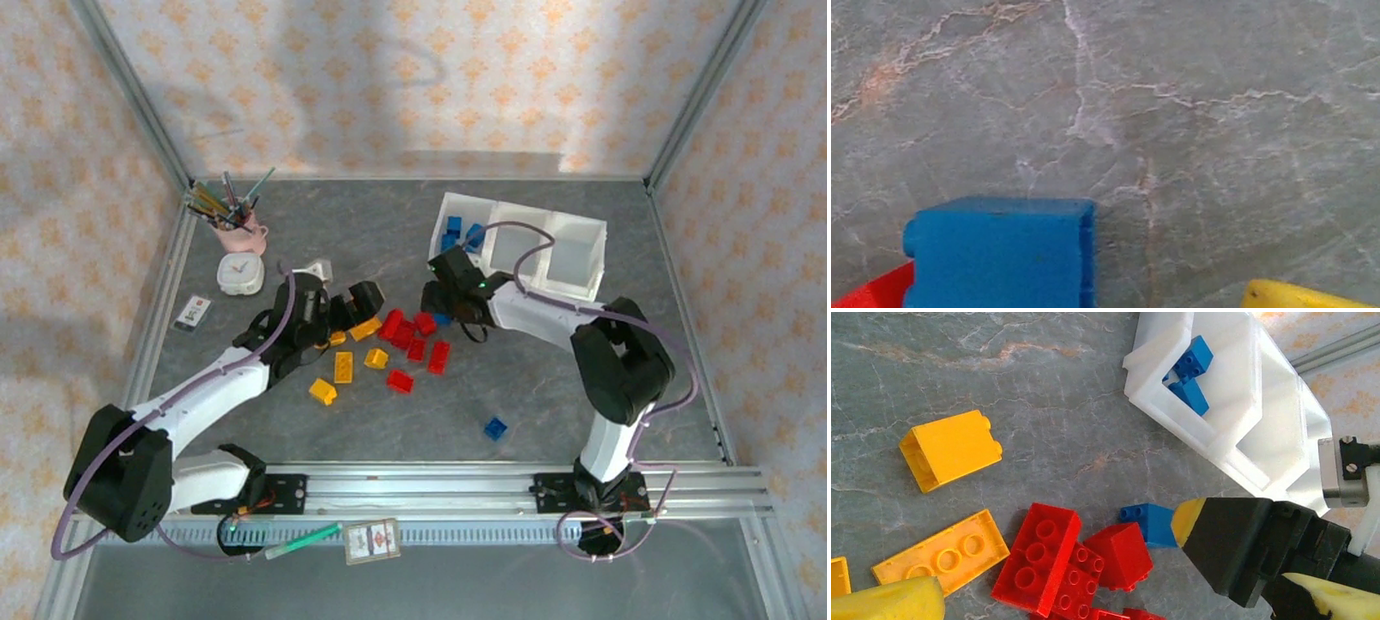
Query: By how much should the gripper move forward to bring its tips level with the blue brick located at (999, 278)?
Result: 0.02 metres
